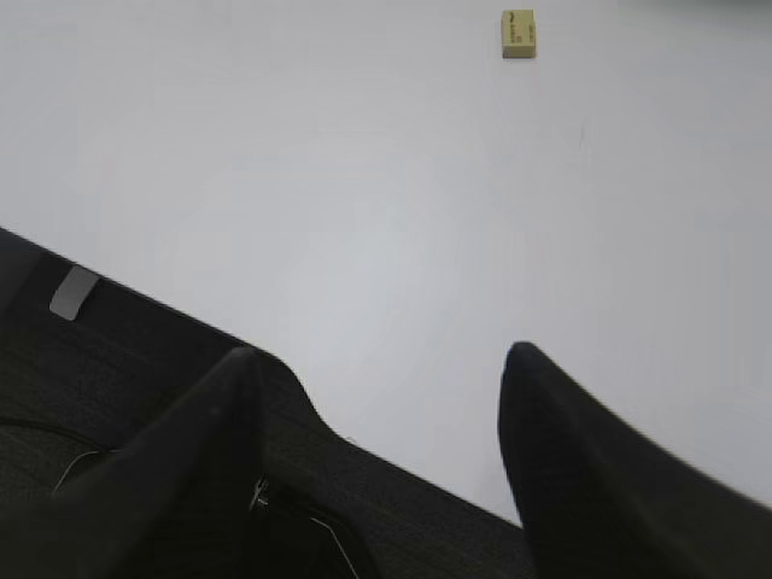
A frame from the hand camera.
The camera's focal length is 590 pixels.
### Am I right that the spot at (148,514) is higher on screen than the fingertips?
no

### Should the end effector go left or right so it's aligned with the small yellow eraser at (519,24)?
right

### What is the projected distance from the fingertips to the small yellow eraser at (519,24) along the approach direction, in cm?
33.4 cm

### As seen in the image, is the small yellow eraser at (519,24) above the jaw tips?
yes

